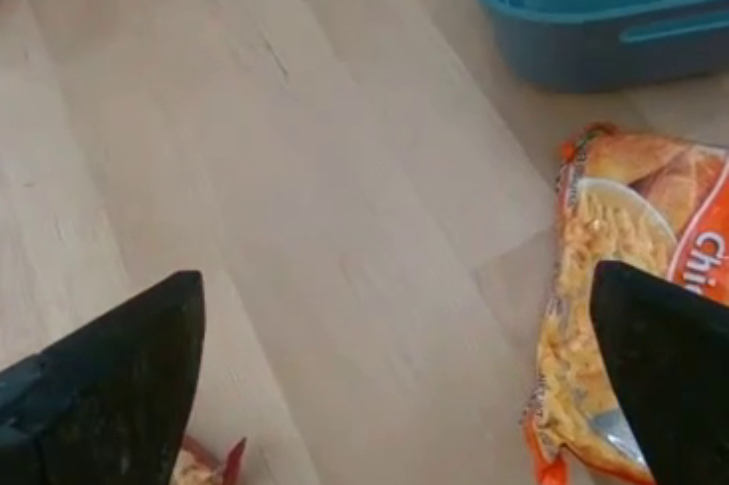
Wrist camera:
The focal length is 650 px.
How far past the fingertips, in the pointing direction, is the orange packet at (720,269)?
Measured along the approach axis, the fingertips are short of the orange packet at (720,269) by 3.7 inches.
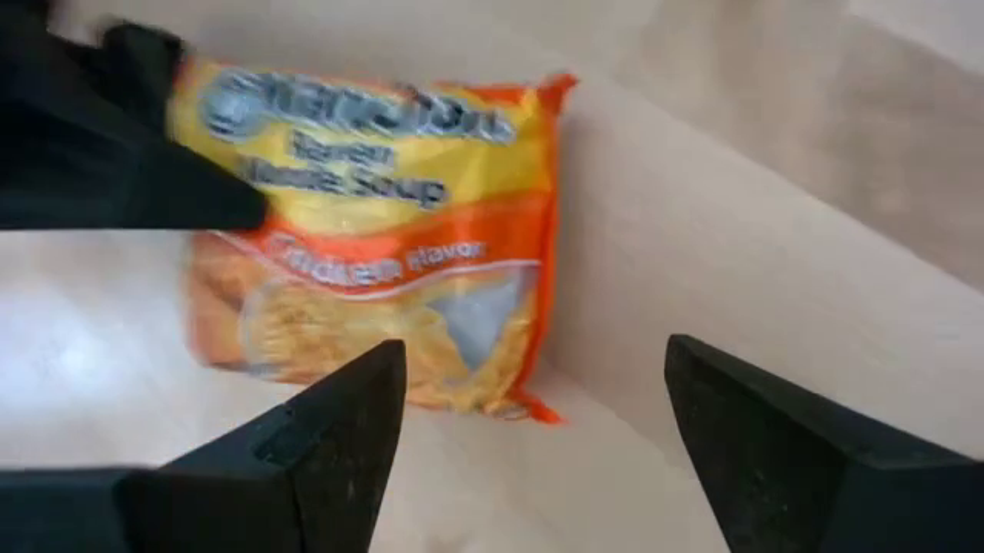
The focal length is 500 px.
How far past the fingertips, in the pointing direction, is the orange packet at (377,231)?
Measured along the approach axis, the fingertips are short of the orange packet at (377,231) by 1.9 inches.
